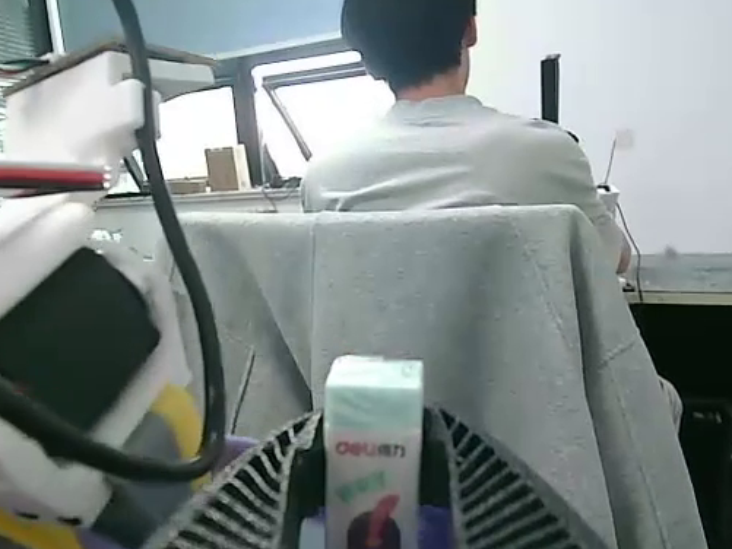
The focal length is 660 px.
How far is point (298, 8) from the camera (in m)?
1.920
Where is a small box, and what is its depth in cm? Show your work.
Pixel: (376, 473)
Edge pixels: (325, 480), (420, 480)
Apparent size = 420 − 325 = 95 px
Real size ≈ 1.8 cm
Depth = focal length × real size / apparent size = 660 × 1.8 / 95 = 12.5 cm
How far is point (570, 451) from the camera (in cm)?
57.7
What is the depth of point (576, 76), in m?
1.702
